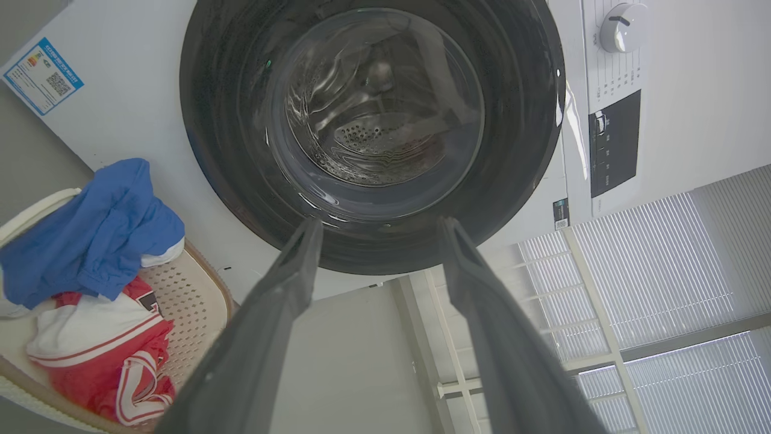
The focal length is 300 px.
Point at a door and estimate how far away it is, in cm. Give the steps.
Pixel: (222, 150)
Opposite edges: (189, 137), (557, 137)
Size in pixels = 557 − 189 = 368 px
Physical size ≈ 49.7 cm
Depth = focal length × physical size ÷ size in pixels = 300 × 49.7 ÷ 368 = 40.5 cm
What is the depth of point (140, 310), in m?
0.41
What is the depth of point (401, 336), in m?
1.69
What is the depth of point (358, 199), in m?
0.54
